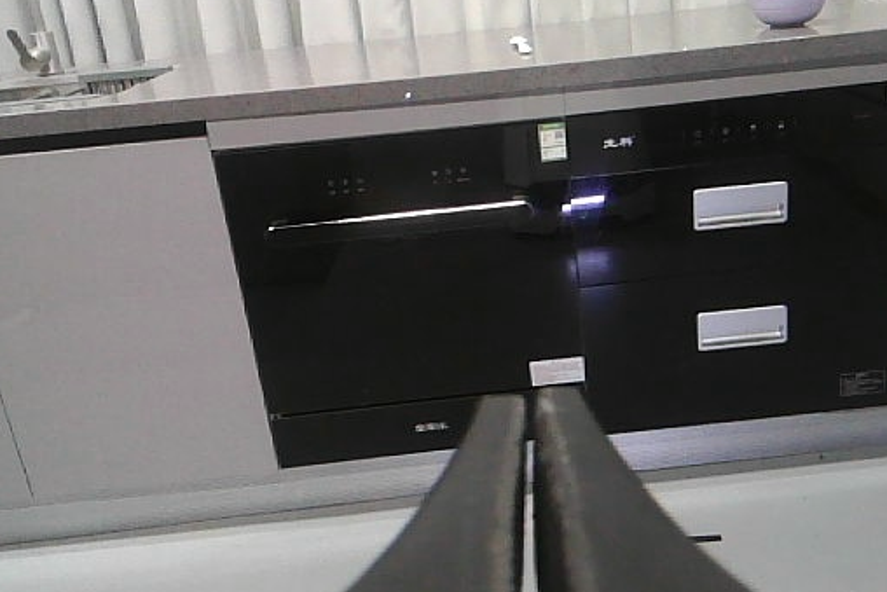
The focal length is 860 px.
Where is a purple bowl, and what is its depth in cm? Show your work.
Location: (781, 7)
Endpoints: (751, 7), (821, 7)
Size in the image = 821 - 751 = 70 px
Actual size ≈ 12.1 cm
Depth = focal length * actual size / size in the image = 860 * 12.1 / 70 = 148.7 cm
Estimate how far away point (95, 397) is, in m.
1.543
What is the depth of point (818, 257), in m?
1.546
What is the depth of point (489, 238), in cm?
147.7
